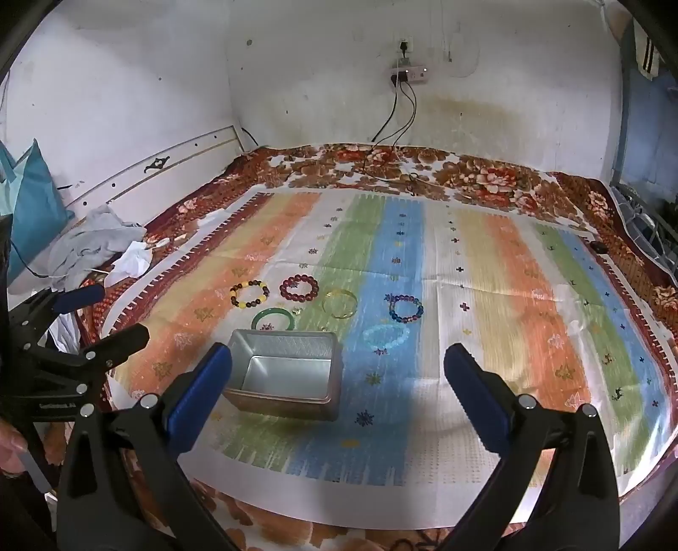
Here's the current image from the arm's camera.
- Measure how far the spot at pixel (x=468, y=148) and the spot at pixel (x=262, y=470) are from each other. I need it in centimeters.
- 132.1 centimeters.
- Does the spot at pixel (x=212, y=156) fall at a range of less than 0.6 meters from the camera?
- Nope.
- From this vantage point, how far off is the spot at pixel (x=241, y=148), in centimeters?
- 130.6 centimeters.
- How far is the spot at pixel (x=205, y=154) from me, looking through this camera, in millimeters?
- 1093 millimeters.
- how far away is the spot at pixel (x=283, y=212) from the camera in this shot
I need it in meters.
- 0.782 meters.
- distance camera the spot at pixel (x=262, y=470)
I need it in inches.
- 8.3 inches.
